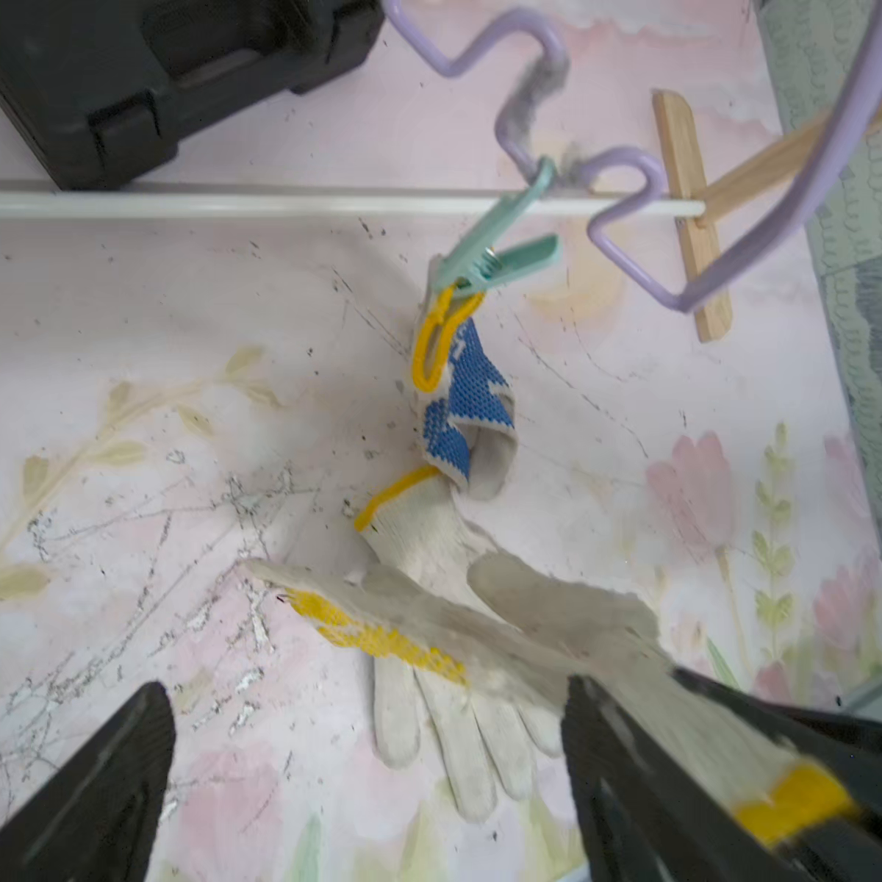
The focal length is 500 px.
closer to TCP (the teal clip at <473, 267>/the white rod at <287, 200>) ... the teal clip
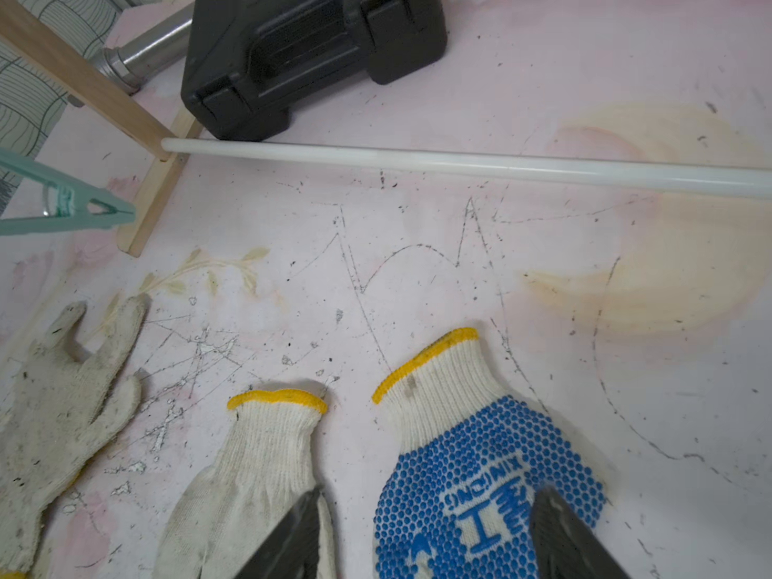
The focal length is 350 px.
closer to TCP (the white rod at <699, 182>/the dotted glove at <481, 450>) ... the dotted glove
